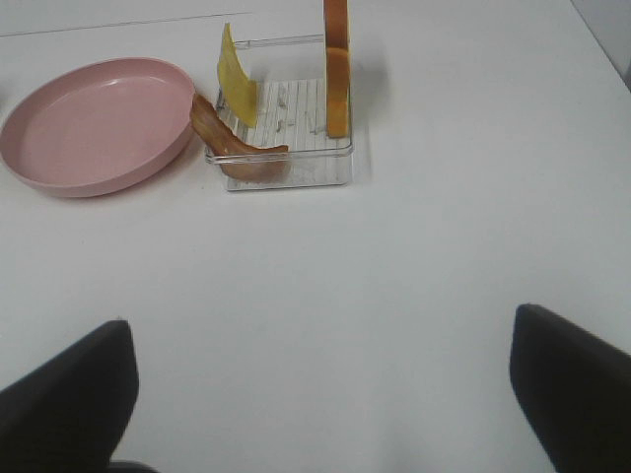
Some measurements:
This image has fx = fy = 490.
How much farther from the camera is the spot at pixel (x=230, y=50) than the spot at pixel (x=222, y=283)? 11.2 centimeters
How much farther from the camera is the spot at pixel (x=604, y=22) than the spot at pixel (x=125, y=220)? 8.7 centimeters
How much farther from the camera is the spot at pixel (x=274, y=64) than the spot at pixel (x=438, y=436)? 28.1 centimeters
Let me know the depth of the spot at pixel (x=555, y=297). 37.1 centimeters
